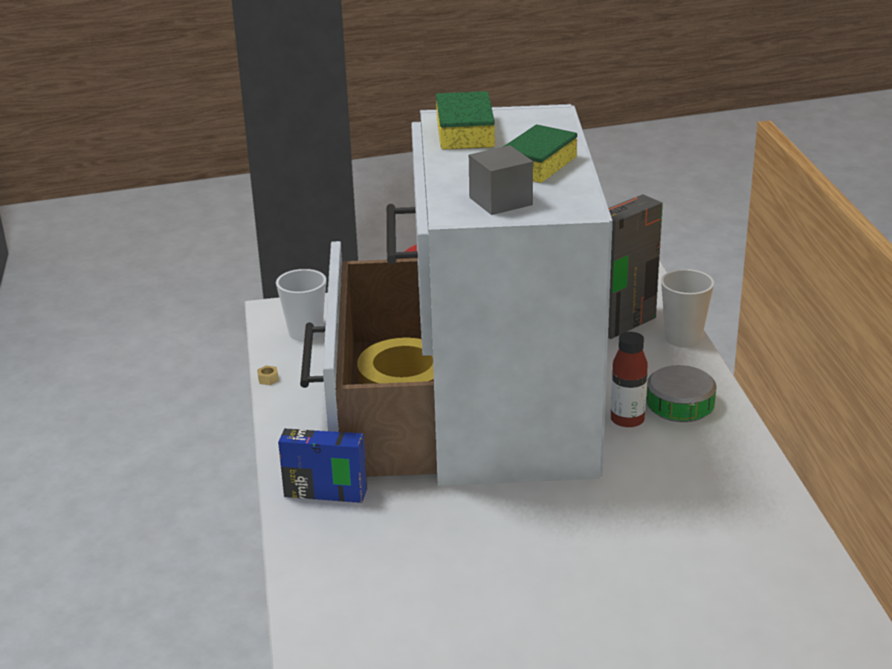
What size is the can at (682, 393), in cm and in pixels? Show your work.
Actual size ~ 8.3 cm
Edge pixels: (647, 391), (715, 395)
Size in pixels = sqrt((715 - 647)**2 + (395 - 391)**2) = 68 px
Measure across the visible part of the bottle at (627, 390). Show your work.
Actual size ~ 12.1 cm
Edge pixels: (626, 427), (631, 332)
Size in pixels = sqrt((631 - 626)**2 + (427 - 332)**2) = 95 px
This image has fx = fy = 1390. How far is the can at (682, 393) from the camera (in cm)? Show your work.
Depth = focal length * actual size / size in pixels = 1390 * 8.3 / 68 = 169.7 cm
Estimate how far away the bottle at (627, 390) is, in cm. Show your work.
Depth = focal length * actual size / size in pixels = 1390 * 12.1 / 95 = 177.0 cm
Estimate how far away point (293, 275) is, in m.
1.904
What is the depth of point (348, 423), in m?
1.572
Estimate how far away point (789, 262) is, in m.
1.933
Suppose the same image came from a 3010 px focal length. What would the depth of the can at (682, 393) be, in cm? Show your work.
Depth = focal length * actual size / size in pixels = 3010 * 8.3 / 68 = 367.4 cm
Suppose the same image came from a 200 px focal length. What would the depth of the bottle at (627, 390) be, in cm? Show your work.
Depth = focal length * actual size / size in pixels = 200 * 12.1 / 95 = 25.5 cm
